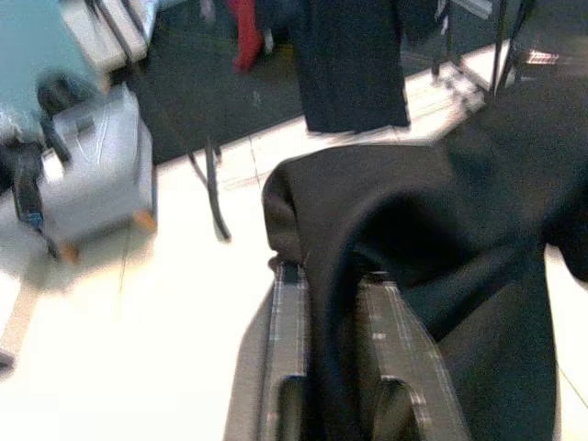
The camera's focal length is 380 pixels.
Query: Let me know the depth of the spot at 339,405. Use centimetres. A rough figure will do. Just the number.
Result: 7
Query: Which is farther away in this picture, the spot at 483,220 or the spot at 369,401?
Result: spot at 483,220
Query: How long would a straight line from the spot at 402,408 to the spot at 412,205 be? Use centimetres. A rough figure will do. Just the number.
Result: 5
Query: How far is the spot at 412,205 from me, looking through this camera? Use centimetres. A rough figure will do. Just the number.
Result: 9
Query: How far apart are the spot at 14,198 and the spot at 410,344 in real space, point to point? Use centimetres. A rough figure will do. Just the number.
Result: 124
